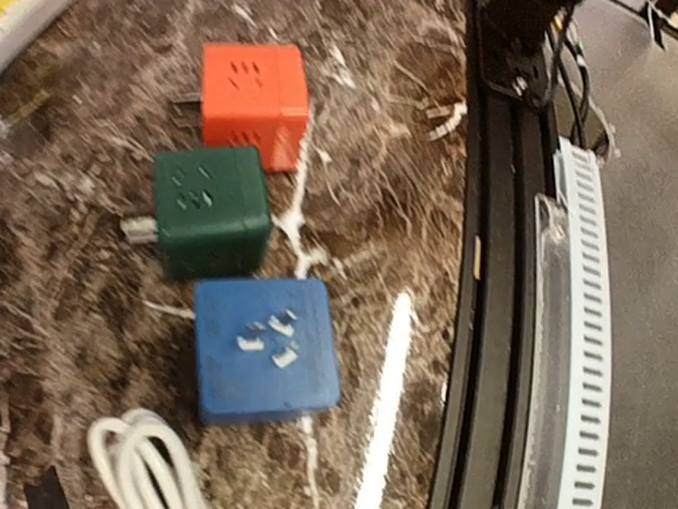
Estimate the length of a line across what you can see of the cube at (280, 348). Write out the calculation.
Actual size ≈ 5.9 cm
Endpoints: (196, 353), (333, 346)
Size in pixels = √((333 - 196)² + (353 - 346)²) = 137 px
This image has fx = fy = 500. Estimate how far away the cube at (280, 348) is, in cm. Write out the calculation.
Distance = focal length × actual size / size in pixels = 500 × 5.9 / 137 = 21.5 cm
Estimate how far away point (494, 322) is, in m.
0.294
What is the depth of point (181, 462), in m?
0.216
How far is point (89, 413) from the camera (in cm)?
25.2
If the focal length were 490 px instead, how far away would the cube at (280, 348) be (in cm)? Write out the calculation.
Distance = focal length × actual size / size in pixels = 490 × 5.9 / 137 = 21.1 cm
